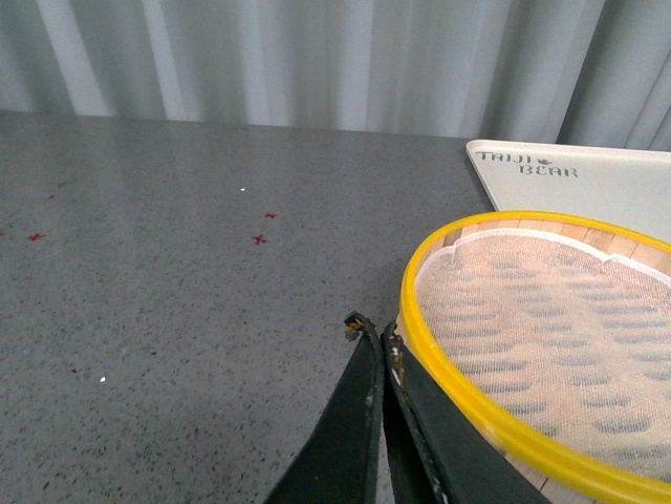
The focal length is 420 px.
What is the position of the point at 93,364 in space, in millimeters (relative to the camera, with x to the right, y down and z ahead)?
(-155, 68, 266)

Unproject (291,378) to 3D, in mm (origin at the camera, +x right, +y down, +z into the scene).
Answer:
(-27, 75, 263)

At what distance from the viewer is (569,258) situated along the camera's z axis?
0.33 m

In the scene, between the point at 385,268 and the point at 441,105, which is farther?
the point at 441,105

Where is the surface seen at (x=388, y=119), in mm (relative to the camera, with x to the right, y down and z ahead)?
(85, -224, 674)

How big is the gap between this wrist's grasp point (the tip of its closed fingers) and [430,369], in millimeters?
107

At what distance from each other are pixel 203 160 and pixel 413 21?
35.5cm

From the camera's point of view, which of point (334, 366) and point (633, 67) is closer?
point (334, 366)

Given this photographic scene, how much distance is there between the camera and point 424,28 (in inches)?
23.50

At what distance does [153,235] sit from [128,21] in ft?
1.35

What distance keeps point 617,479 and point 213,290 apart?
0.28m

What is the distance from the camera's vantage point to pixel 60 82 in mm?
669

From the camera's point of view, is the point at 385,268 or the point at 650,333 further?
the point at 385,268

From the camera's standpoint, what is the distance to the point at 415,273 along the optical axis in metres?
0.25

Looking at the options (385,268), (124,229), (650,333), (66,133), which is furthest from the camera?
(66,133)

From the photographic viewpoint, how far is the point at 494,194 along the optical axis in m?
0.48

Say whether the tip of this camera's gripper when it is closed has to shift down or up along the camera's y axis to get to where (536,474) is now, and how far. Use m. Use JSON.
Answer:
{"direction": "down", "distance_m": 0.066}

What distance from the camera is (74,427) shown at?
229 mm

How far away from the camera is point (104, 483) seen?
0.674 ft

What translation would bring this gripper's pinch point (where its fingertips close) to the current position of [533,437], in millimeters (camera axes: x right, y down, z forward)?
(69, 49, 62)

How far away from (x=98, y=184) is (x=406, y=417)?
51.3 centimetres

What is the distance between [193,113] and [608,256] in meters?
0.62

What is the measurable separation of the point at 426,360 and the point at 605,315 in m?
0.16

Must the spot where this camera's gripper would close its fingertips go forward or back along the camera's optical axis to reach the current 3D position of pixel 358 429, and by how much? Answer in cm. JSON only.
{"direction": "back", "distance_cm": 3.5}

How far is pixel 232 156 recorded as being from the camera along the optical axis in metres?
0.57

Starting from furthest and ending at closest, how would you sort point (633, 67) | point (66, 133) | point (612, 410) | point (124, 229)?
point (66, 133) > point (633, 67) > point (124, 229) > point (612, 410)

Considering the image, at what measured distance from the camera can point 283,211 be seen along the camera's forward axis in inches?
17.54
